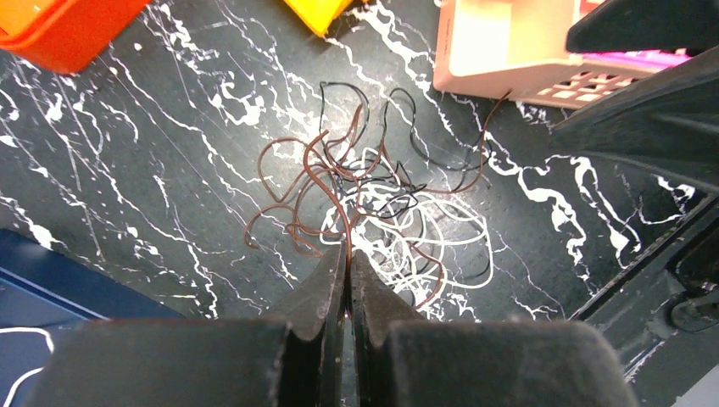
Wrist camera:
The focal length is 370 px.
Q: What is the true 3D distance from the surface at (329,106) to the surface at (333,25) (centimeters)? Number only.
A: 6.6
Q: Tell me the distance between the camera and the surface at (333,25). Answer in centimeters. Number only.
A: 30.0
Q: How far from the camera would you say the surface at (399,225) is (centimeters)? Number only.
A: 31.2
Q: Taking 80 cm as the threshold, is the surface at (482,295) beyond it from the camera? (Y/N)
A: N
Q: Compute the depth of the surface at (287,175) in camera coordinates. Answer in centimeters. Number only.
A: 30.2
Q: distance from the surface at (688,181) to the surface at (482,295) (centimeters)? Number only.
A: 20.8
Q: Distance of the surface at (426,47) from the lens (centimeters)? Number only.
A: 30.7
